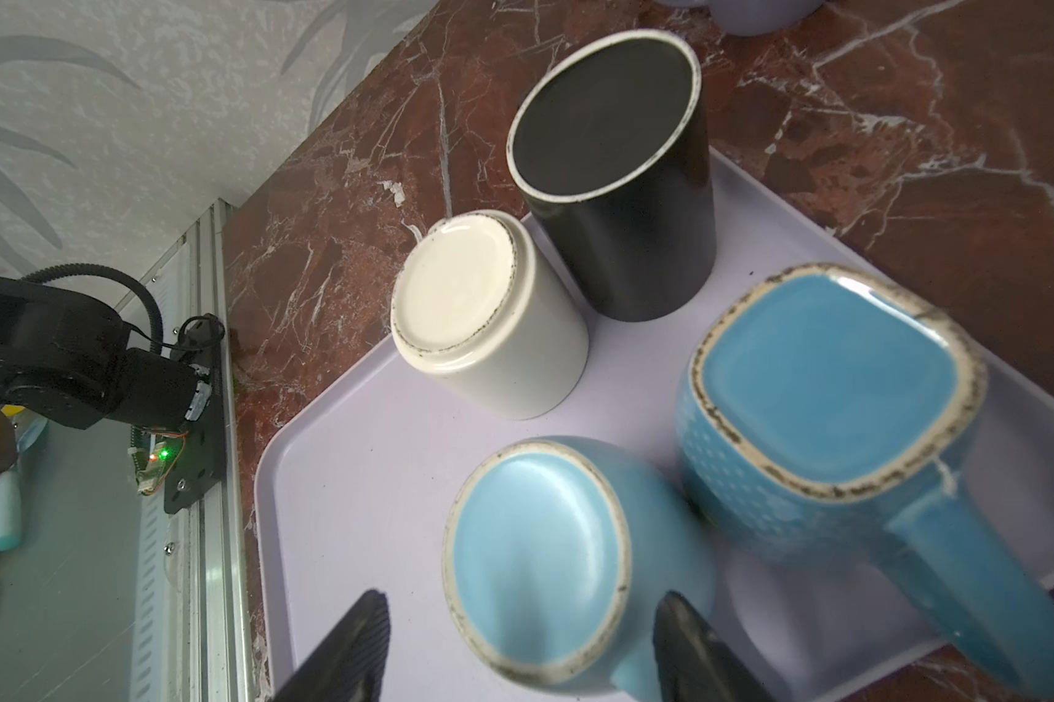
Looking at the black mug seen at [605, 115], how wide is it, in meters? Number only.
0.077

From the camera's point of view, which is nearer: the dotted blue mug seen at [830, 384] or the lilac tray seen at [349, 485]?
dotted blue mug

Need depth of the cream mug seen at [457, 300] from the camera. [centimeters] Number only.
19.0

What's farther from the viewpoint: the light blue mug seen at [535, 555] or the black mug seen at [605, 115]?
black mug

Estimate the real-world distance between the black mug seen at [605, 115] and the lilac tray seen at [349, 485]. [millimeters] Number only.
260

